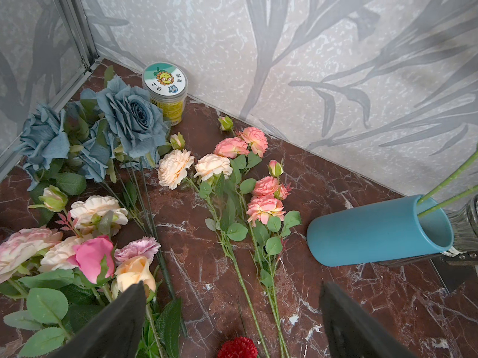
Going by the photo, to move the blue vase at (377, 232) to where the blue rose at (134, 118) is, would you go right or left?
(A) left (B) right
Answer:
(A)
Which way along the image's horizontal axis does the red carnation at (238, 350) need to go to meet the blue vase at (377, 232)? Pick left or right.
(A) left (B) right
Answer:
(B)
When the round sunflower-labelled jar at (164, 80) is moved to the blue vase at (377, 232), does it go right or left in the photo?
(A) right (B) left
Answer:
(A)
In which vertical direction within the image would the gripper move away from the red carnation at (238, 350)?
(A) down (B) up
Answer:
(B)
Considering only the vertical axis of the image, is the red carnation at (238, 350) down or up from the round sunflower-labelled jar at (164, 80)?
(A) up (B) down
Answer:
(B)
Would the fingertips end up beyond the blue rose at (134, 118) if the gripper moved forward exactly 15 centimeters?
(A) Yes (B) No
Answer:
(B)
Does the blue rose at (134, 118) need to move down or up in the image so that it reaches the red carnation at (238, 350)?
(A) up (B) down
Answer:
(B)
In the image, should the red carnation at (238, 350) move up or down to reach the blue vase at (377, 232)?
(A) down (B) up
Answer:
(B)
